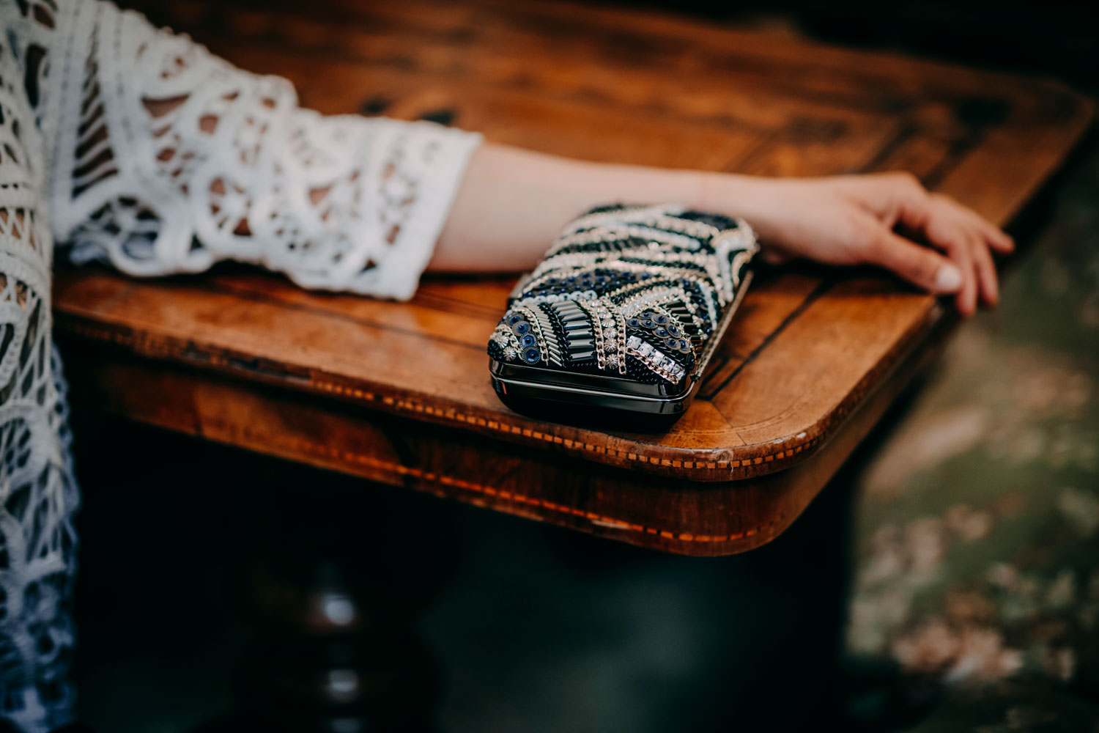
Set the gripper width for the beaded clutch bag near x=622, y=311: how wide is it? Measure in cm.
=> Roughly 11.1 cm.
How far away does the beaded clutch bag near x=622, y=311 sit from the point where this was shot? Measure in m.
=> Roughly 0.639 m.
